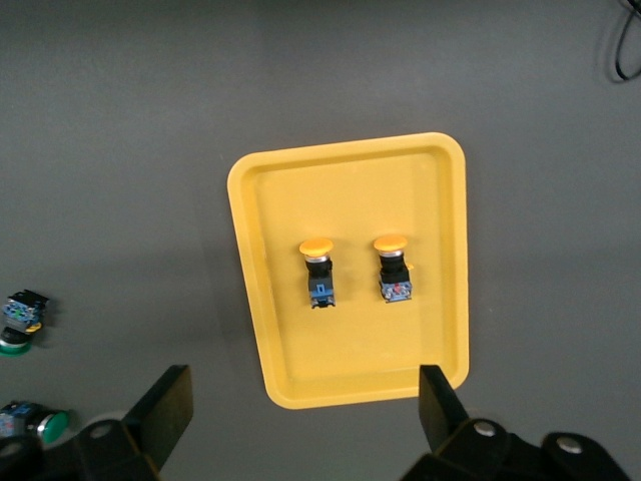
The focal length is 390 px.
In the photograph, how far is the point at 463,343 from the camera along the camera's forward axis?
19.64 inches

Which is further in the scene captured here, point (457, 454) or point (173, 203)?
point (173, 203)

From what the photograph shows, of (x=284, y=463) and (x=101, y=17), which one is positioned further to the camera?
(x=284, y=463)

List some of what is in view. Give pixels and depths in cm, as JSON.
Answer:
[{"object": "tray", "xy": [351, 372], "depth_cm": 53.7}]

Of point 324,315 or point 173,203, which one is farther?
point 324,315

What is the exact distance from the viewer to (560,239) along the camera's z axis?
1.592 ft

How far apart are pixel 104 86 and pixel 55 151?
3.90 inches

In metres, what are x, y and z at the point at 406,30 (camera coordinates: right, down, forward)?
(0.090, -0.230, 0.419)

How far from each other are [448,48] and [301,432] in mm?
538

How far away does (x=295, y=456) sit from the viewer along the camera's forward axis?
0.575 meters

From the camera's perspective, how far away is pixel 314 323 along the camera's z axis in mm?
515

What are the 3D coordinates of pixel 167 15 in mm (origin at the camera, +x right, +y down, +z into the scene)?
(-168, -244, 414)

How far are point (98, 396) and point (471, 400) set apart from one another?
20.85 inches

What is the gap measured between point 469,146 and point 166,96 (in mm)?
353

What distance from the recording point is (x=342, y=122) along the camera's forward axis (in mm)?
445

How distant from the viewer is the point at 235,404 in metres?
0.549

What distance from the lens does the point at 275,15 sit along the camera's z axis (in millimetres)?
414

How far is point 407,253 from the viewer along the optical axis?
0.489m
